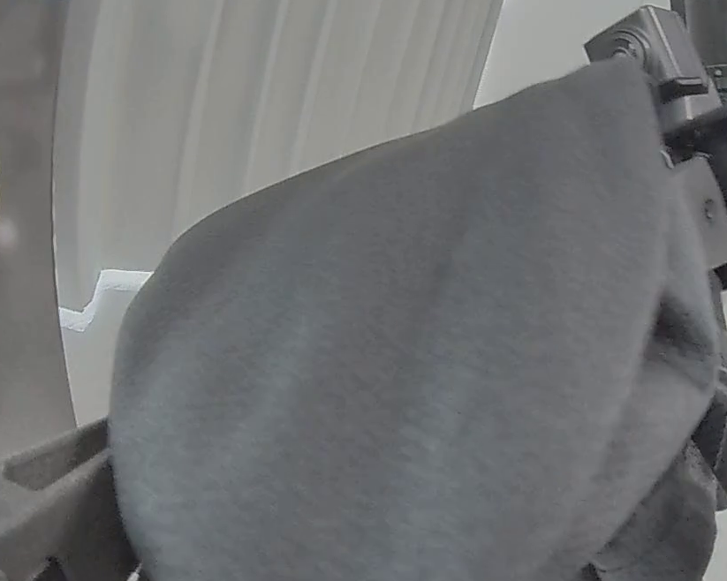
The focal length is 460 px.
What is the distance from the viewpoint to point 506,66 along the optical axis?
2.12 metres

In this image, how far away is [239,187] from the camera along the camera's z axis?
1076mm

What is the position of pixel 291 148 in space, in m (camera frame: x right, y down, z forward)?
(-0.200, -0.367, 1.186)

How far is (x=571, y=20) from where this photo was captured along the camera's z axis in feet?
6.17

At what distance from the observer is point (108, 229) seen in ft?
2.99

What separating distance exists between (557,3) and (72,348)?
7.889ft

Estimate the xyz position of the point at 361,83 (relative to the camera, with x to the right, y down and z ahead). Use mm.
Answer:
(-18, -615, 1286)

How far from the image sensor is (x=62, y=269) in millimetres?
808

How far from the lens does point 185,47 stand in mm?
765

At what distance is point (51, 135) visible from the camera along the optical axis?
27.2 centimetres

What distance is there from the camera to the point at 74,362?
30.49 inches

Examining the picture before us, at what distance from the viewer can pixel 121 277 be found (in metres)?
0.99

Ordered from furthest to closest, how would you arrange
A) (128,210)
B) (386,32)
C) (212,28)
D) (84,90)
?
1. (386,32)
2. (128,210)
3. (212,28)
4. (84,90)

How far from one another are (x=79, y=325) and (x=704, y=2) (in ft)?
3.31

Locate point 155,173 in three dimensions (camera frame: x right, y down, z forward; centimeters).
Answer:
(-43.1, -21.6, 89.2)

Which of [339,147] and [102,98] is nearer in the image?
[102,98]

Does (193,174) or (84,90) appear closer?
(84,90)

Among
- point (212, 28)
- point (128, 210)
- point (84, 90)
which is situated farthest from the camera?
point (128, 210)

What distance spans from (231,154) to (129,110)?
26.6 centimetres

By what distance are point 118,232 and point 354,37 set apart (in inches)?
31.12

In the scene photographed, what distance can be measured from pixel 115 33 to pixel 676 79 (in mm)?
848

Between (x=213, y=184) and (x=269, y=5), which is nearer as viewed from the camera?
(x=269, y=5)

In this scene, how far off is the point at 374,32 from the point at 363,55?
0.08 meters
